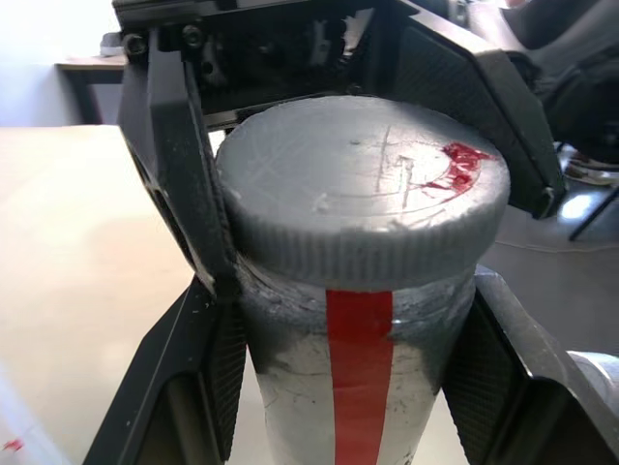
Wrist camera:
* **point (341, 387) observed depth:** 66 mm
* **the ribbed grey lid near (363, 184) camera range:** 57 mm
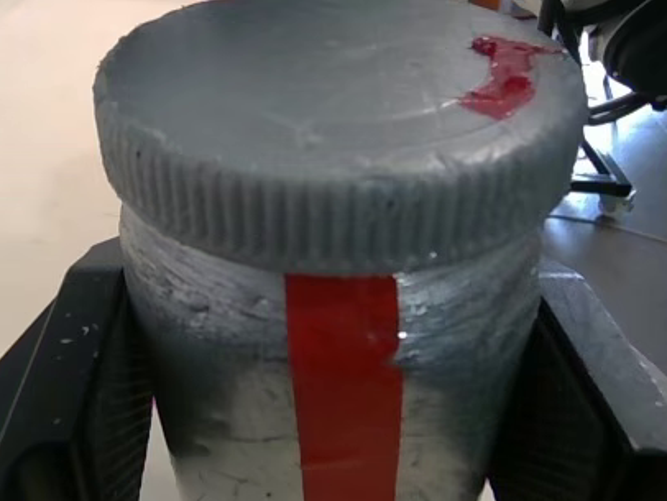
* **the jar near (335, 447) observed depth:** 67 mm
* **point (378, 344) camera range:** 60 mm
